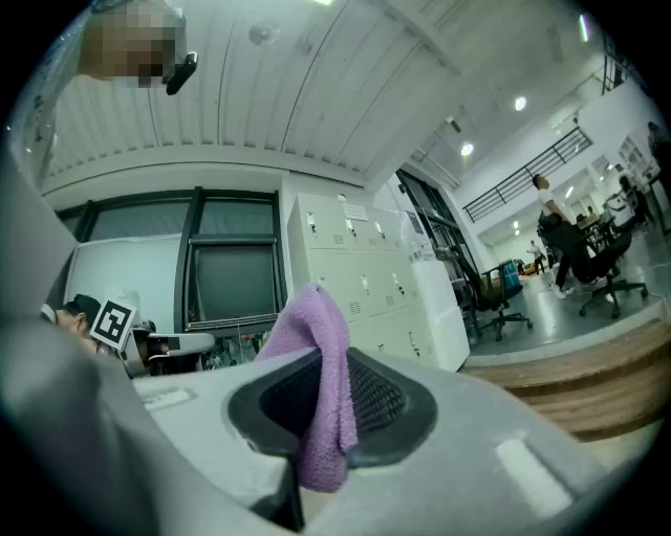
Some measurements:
Camera-to-folded purple cloth at x=321, y=387 range in m? Tell me briefly.

Somewhere near 0.09 meters.

Say which is nearer to the lens: pixel x=252, y=196 or pixel x=455, y=365. Tell me briefly.

Pixel x=455, y=365, by the look of it.

How far from the camera would you say pixel x=413, y=159 is in m? Tell me briefly.

4.64 meters from the camera.

Check if pixel x=226, y=184 is closer to camera than pixel x=385, y=377.

No.

Which is farther away in this picture, pixel x=455, y=228 or pixel x=240, y=270? Tell me briefly.

Pixel x=455, y=228, by depth.

